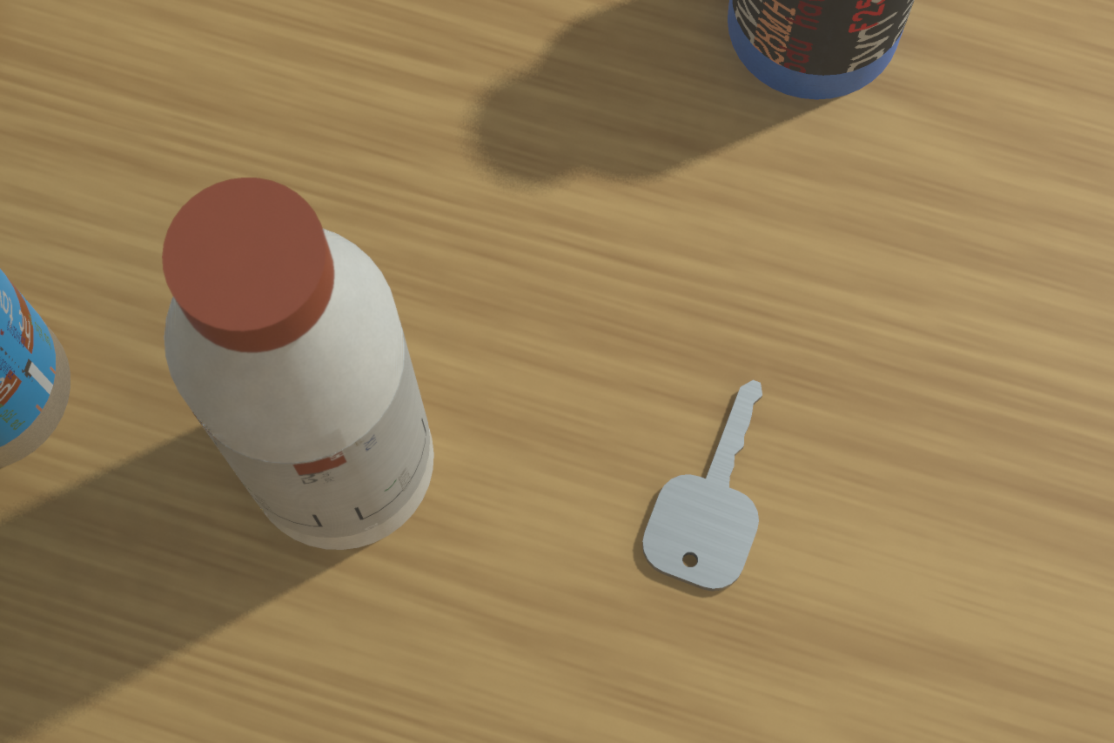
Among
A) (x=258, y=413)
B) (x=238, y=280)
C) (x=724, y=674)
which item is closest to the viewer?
(x=238, y=280)

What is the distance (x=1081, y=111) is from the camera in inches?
20.18

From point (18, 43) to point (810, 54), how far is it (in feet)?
0.72

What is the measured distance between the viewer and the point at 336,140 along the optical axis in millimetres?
512

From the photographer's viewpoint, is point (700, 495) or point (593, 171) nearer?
point (700, 495)

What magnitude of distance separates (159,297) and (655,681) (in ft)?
0.54

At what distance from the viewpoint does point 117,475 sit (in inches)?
19.08

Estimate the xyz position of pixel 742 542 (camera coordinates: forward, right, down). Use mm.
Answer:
(474, 47, 43)

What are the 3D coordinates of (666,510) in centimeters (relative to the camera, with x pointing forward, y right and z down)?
(47.7, 2.8, 3.5)

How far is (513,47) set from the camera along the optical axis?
0.52 meters

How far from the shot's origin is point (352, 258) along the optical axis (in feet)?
1.24

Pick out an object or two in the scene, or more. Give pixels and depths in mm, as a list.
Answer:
- bottle (295, 364): 360 mm

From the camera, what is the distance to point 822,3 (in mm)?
463

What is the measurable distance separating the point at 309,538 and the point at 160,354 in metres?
0.07

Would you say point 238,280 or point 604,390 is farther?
point 604,390

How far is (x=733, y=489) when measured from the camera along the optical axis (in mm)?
478

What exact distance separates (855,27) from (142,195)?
0.639 ft

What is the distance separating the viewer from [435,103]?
1.689 feet
